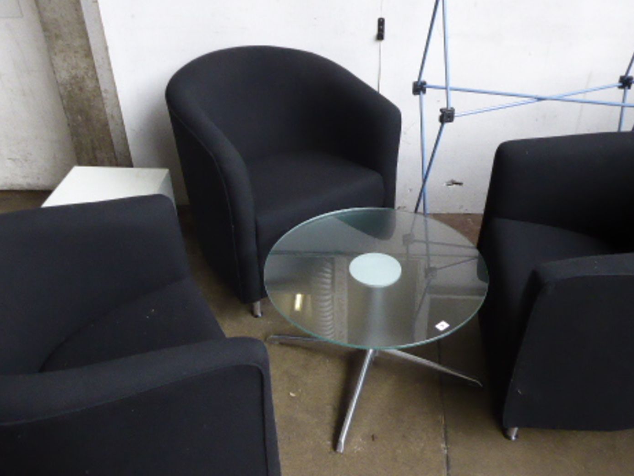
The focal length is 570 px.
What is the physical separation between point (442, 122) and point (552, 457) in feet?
3.89

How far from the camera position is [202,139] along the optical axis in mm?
1906

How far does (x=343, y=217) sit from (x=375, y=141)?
1.20 feet

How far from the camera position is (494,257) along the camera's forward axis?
184 cm

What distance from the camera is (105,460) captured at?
1.07 metres

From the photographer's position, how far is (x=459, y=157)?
271cm

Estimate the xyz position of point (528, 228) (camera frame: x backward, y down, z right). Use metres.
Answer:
(-1.94, -0.03, 0.73)

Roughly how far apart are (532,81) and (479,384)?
4.56ft

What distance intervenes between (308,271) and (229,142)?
1.69 ft

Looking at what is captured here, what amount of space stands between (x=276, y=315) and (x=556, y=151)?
3.86 ft

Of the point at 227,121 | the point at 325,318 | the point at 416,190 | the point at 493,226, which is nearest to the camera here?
the point at 325,318

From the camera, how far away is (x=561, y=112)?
8.40 feet

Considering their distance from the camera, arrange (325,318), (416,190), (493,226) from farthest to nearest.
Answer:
(416,190), (493,226), (325,318)

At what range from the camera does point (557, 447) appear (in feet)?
5.53

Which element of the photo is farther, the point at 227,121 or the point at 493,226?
the point at 227,121

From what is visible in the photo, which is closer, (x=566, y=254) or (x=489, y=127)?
(x=566, y=254)

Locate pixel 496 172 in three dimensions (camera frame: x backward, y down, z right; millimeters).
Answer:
(-1929, -223, 615)

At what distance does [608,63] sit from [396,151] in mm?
1049

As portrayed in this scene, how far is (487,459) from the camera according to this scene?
1.65m

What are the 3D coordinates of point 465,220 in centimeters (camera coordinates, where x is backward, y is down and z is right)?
(-283, -9, 75)

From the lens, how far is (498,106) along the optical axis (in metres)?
2.48

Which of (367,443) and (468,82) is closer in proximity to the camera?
(367,443)

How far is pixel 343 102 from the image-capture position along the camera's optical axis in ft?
7.69
